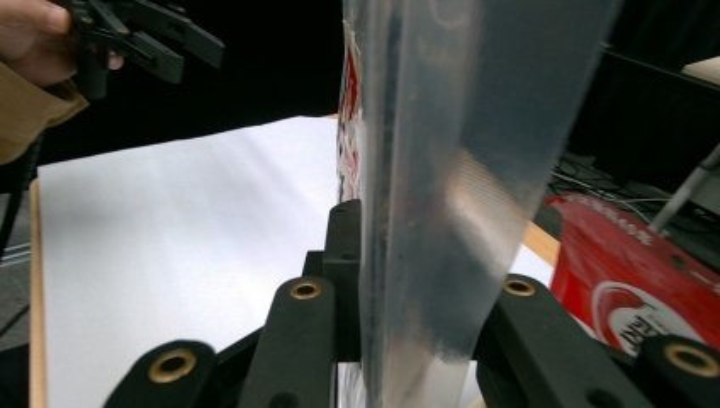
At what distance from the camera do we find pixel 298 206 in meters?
0.492

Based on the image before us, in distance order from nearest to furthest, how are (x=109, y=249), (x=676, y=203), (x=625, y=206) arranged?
(x=109, y=249)
(x=676, y=203)
(x=625, y=206)

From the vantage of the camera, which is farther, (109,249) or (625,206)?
(625,206)

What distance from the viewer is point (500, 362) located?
0.234 ft

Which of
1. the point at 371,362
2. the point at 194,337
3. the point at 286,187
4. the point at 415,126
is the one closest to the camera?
the point at 415,126

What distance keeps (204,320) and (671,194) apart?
2.253 m

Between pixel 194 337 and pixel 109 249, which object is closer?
pixel 194 337

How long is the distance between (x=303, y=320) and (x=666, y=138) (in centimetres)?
223.2

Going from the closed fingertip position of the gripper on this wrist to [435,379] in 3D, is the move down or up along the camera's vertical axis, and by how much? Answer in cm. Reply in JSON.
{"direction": "down", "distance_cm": 3.1}

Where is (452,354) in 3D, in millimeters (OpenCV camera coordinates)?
(19, 31, 76)

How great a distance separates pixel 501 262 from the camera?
0.207ft

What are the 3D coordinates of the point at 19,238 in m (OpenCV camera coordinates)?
(-1.141, 0.118, 1.231)

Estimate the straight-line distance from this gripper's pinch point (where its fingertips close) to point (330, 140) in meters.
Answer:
0.541

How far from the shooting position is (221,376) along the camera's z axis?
0.064 m

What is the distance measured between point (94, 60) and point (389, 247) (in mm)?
407

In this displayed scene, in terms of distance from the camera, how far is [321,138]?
2.090ft

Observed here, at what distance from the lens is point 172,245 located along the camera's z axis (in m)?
0.420

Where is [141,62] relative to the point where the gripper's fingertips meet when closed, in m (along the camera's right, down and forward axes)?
(-0.182, -0.119, 0.179)

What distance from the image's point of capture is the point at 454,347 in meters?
0.075

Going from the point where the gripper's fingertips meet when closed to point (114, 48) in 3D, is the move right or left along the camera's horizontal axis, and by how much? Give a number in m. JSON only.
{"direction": "left", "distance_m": 0.201}

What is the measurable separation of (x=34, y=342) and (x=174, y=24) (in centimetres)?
31.1

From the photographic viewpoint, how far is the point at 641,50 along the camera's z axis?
1574 millimetres

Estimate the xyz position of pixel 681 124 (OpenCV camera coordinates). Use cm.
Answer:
(145.4, -35.6, 165.3)

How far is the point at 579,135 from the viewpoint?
6.781 feet

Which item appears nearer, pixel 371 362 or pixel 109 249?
pixel 371 362

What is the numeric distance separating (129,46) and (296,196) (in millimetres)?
265
